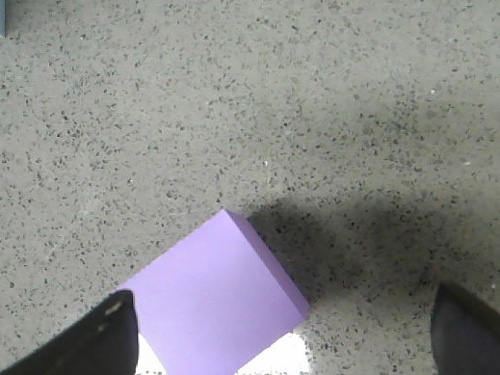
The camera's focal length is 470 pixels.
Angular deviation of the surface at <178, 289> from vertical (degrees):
89
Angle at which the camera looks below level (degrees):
78
